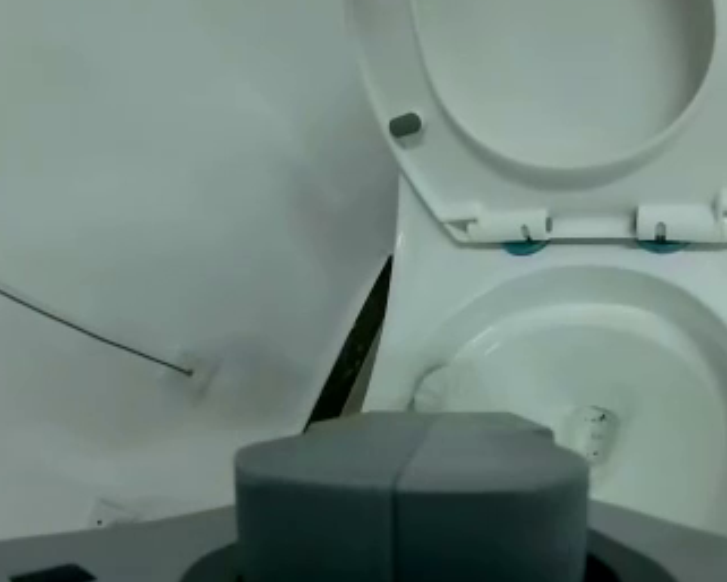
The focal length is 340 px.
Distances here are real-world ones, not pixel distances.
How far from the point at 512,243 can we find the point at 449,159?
0.366ft

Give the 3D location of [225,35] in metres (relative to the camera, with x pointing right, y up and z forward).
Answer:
(-0.342, 0.588, 0.704)

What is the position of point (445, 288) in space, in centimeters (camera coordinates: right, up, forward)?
(9.0, 0.3, 37.3)

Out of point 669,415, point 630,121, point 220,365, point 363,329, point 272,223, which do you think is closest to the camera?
point 630,121

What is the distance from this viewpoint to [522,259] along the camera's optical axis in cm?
33.5

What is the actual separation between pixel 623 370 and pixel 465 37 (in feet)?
1.25

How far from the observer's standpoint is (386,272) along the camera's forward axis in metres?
1.08

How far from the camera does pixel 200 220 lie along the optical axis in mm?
704

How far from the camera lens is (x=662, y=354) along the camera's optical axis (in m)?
0.25

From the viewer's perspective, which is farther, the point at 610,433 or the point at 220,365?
the point at 220,365

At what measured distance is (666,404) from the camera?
25.4 cm

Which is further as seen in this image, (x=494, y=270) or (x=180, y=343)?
(x=180, y=343)

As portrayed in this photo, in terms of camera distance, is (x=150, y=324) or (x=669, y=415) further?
(x=150, y=324)

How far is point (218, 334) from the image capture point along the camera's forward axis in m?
0.72

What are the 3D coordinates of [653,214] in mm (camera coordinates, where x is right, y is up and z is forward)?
(238, 71, 221)

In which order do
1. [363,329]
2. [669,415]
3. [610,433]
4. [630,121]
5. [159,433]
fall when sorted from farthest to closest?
[363,329]
[159,433]
[610,433]
[669,415]
[630,121]

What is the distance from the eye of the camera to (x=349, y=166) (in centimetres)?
86.8

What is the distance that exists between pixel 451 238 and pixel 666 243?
0.23 m

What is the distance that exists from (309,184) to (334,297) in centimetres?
30.6

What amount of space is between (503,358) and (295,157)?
2.419 ft

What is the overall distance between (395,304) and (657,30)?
0.35 m

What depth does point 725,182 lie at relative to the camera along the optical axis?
16.7 centimetres

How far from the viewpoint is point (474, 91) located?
0.27 metres
